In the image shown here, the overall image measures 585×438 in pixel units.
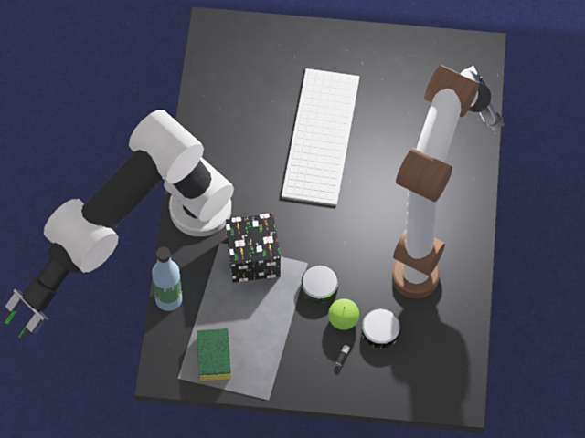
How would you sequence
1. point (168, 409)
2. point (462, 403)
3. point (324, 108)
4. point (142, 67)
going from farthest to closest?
point (142, 67) > point (168, 409) > point (324, 108) > point (462, 403)

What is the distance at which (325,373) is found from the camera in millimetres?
4278

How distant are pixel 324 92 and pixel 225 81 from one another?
0.243 meters

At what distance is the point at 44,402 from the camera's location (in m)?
4.923

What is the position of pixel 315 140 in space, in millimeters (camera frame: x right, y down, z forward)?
(55, -186, 4545)

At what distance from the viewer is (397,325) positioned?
4296 mm

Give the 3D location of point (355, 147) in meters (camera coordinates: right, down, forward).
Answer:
(0.149, -0.171, 4.553)

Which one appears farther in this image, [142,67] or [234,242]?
[142,67]

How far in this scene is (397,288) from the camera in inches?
171.95

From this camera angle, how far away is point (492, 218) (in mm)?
4465

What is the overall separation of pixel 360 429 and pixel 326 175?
0.759 meters

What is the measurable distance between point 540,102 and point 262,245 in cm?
134.2

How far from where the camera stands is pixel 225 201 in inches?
172.59

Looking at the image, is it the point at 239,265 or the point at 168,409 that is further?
the point at 168,409

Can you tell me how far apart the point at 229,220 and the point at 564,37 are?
1.530 metres

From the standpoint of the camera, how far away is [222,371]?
4.238 metres

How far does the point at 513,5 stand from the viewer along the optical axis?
550.8 cm
